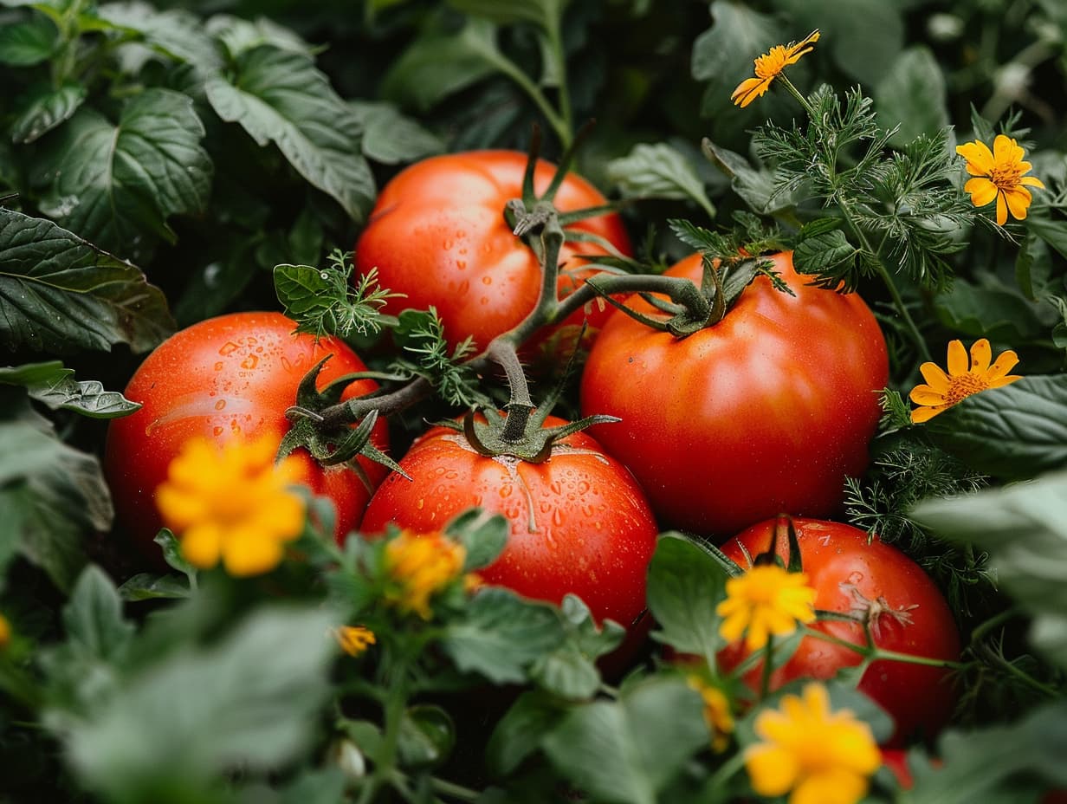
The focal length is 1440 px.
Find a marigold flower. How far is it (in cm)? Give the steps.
Location: (231, 504)
Endpoints: (168, 469), (294, 538)
Size in the image = √((294 - 168)² + (538 - 469)²) = 144 px
Physical size ≈ 2.8 cm
Distance from the camera = focal length · physical size / size in the image = 1440 · 2.8 / 144 = 28.0 cm
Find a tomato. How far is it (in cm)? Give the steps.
Location: (741, 403)
Endpoints: (594, 435), (887, 372)
Size in the image = √((887 - 594)² + (435 - 372)²) = 300 px
Physical size ≈ 8.2 cm
Distance from the camera = focal length · physical size / size in the image = 1440 · 8.2 / 300 = 39.4 cm
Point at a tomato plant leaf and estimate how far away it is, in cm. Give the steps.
Location: (299, 122)
Endpoints: (237, 60), (373, 197)
Size in the image = √((373 - 237)² + (197 - 60)²) = 193 px
Physical size ≈ 6.2 cm
Distance from the camera = focal length · physical size / size in the image = 1440 · 6.2 / 193 = 46.3 cm
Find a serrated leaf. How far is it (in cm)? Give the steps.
Location: (128, 172)
Endpoints: (51, 217), (203, 125)
Size in the image = √((203 - 51)² + (217 - 125)²) = 178 px
Physical size ≈ 5.4 cm
Distance from the camera = focal length · physical size / size in the image = 1440 · 5.4 / 178 = 43.7 cm
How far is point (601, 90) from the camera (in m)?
0.562
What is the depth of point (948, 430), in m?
0.354
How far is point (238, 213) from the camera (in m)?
0.474
